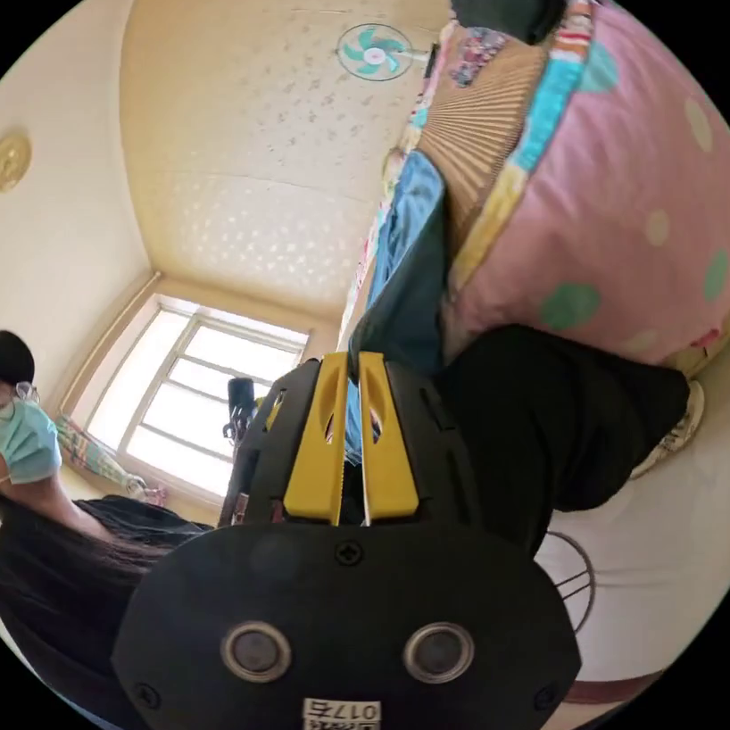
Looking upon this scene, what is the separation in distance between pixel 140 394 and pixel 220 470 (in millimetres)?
1265

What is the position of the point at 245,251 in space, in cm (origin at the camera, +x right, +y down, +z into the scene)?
(-114.7, -110.8, 212.2)

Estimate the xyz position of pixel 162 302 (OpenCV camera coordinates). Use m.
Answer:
(-2.559, -0.788, 2.496)

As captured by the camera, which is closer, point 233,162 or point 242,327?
point 233,162

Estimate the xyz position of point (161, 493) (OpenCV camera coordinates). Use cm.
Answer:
(-175.0, 113.6, 156.0)

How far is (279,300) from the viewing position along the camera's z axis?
264.0 cm

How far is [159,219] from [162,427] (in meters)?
2.188

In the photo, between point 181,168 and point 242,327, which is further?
point 242,327

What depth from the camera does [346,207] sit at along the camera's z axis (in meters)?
1.678

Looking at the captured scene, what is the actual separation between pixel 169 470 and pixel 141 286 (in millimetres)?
2264

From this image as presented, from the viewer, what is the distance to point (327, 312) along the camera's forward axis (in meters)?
2.676

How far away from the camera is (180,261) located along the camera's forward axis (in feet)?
7.518

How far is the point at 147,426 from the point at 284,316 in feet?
6.237

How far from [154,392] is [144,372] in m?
0.331

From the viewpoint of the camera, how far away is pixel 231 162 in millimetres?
1395

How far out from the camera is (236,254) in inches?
85.21

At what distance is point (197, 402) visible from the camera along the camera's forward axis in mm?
2202

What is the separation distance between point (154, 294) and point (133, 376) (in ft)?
3.390

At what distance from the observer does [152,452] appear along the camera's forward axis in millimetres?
1821

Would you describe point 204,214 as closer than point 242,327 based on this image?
Yes

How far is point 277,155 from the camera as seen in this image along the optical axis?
136.7cm
